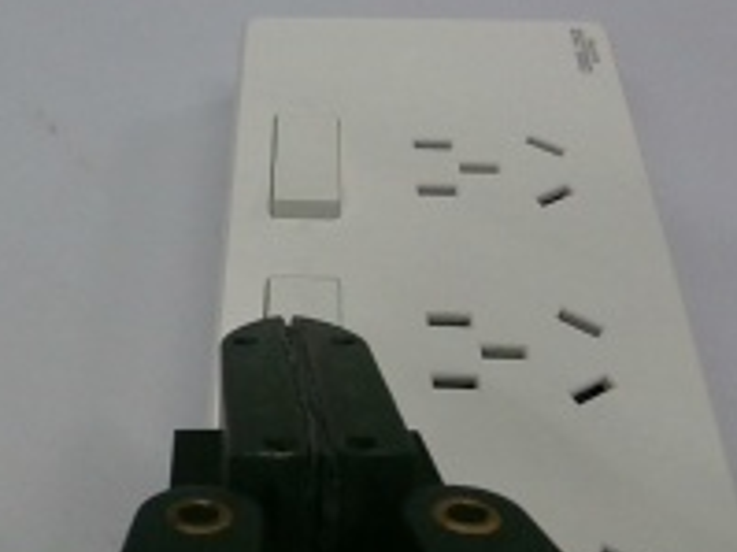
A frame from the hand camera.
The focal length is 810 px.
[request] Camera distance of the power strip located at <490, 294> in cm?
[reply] roughly 15.5 centimeters
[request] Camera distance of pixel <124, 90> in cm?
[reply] roughly 21.3 centimeters
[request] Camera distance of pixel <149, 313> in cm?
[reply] roughly 17.2 centimeters
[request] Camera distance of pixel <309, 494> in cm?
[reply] roughly 7.6 centimeters
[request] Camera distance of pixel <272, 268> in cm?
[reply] roughly 15.3 centimeters
